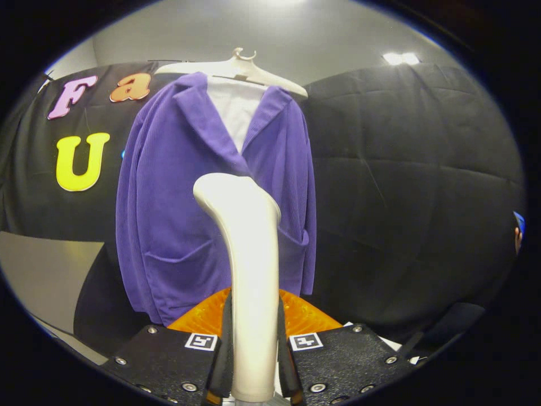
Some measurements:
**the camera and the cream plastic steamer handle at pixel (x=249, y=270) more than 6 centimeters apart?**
yes

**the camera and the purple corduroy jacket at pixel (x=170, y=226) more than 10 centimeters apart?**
yes

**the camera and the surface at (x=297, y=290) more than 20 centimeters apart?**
yes

